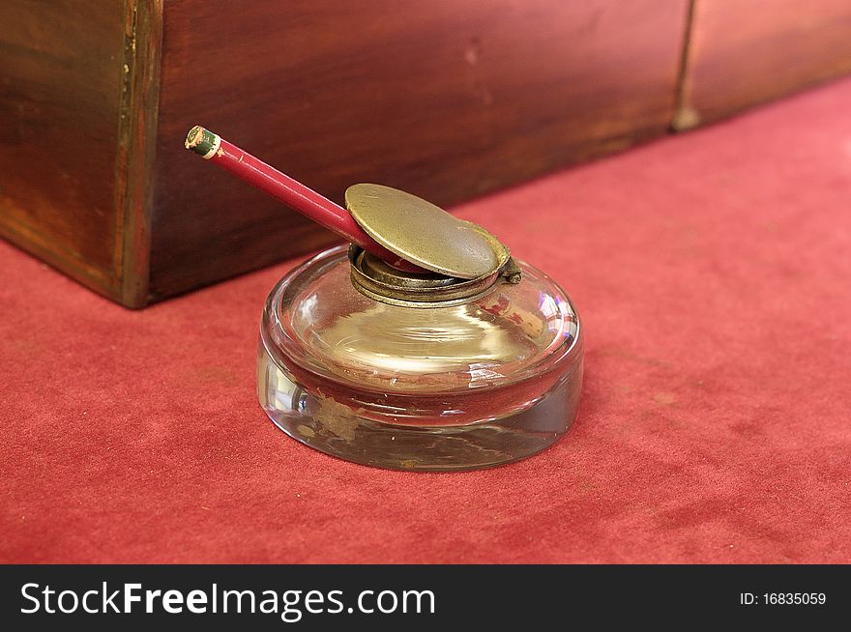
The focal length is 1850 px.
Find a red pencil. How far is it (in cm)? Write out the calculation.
Location: (288, 191)
Edge pixels: (190, 131), (424, 271)
Span in the image = √((424 − 190)² + (271 − 131)²) = 273 px
Physical span ≈ 8.7 cm
Depth = focal length × physical span ÷ span in the image = 1850 × 8.7 ÷ 273 = 59.0 cm
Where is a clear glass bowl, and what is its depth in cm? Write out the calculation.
Location: (417, 371)
Edge pixels: (257, 359), (579, 383)
Span in the image = √((579 − 257)² + (383 − 359)²) = 323 px
Physical span ≈ 10.4 cm
Depth = focal length × physical span ÷ span in the image = 1850 × 10.4 ÷ 323 = 59.6 cm
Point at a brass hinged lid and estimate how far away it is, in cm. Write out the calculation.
Location: (425, 233)
Edge pixels: (345, 196), (502, 266)
Span in the image = √((502 − 345)² + (266 − 196)²) = 172 px
Physical span ≈ 5.5 cm
Depth = focal length × physical span ÷ span in the image = 1850 × 5.5 ÷ 172 = 59.2 cm
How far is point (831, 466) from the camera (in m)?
0.611
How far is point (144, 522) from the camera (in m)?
0.563
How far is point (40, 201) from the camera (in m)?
0.697
